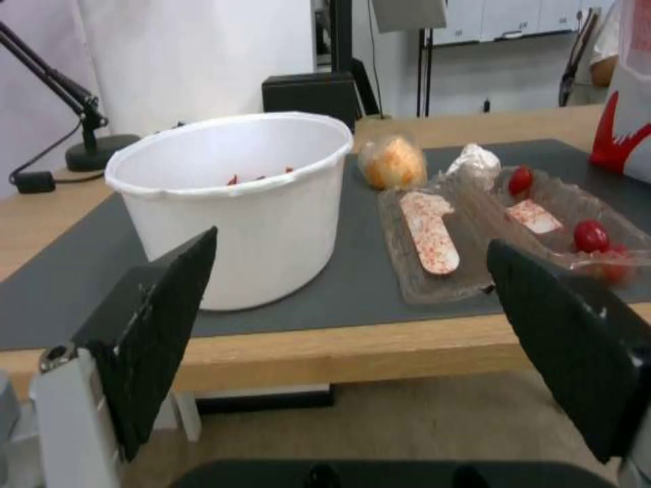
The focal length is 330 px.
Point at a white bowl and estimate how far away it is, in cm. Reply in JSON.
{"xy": [234, 203], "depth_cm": 25.8}
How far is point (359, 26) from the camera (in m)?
2.756
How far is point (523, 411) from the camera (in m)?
1.122
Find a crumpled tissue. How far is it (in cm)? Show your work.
Pixel: (477, 163)
Edge pixels: (457, 157), (497, 176)
Size in the image = √((497 - 457)² + (176 - 157)²) = 44 px
Real size ≈ 6.0 cm
Distance from the camera = focal length · real size / size in the image = 330 · 6.0 / 44 = 45.0 cm
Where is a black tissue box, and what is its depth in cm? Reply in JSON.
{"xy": [309, 92], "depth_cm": 71.1}
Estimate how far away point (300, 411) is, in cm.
118.5
